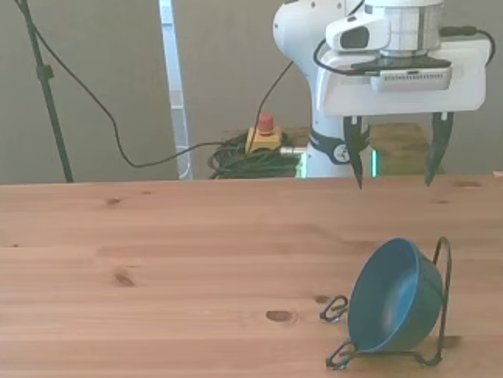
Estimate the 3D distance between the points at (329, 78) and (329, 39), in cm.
4.5
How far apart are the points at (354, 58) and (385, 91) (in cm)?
5.7
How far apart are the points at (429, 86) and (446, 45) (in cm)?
4.8
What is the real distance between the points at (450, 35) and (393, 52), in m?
0.08
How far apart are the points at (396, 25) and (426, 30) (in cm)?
3.3
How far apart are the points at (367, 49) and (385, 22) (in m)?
0.03
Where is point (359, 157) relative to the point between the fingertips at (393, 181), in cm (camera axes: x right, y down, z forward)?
-4.8, -2.7, -2.5
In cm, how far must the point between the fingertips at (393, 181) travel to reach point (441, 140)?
7.8
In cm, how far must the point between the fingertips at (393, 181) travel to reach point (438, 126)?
8.9
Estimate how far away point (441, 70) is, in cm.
69.9
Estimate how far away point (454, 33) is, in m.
0.69
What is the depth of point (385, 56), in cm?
69.1
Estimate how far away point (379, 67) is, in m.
0.70
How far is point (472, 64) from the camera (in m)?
0.69
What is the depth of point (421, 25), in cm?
65.1
